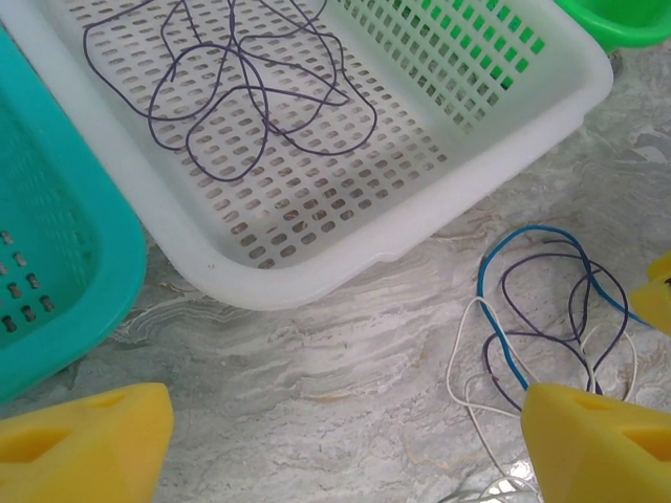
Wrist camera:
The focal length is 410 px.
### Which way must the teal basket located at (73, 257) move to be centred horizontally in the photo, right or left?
right

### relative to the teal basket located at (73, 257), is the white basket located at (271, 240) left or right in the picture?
right

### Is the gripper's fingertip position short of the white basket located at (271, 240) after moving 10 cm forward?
yes

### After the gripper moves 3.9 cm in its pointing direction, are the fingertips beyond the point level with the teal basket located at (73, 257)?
no

